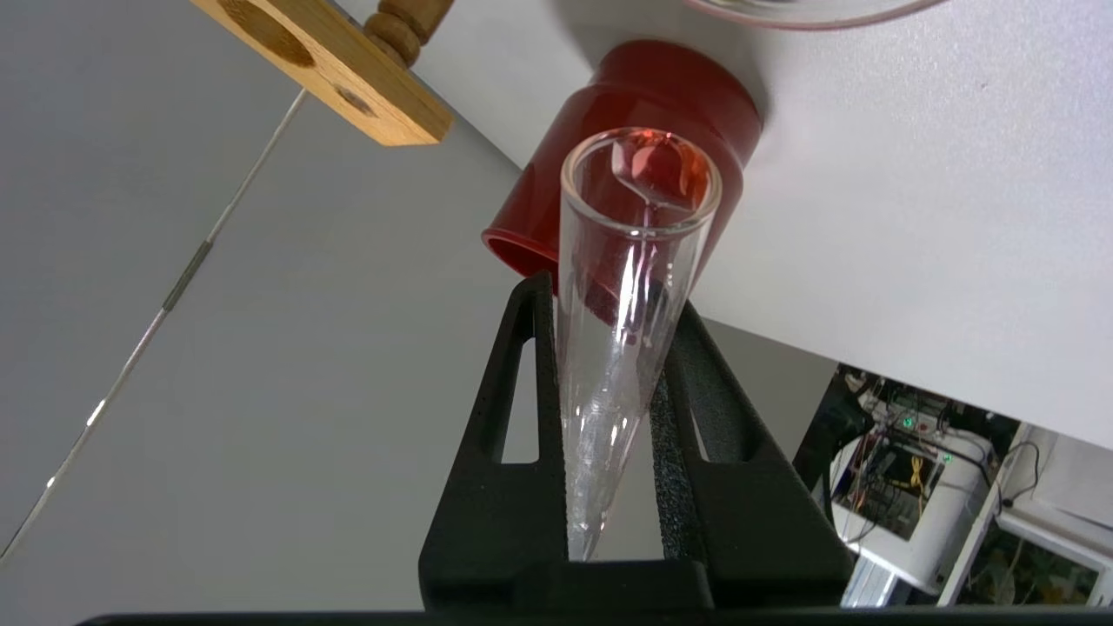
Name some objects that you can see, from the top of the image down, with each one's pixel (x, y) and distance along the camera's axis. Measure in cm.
1. wooden rack: [363, 75]; 12.4 cm
2. red cup: [678, 89]; 19.2 cm

